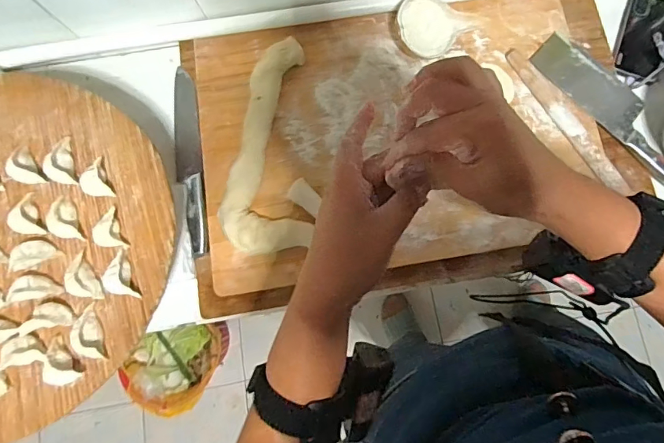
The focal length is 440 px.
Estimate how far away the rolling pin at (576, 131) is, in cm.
65.7
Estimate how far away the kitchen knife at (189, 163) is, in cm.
66.3
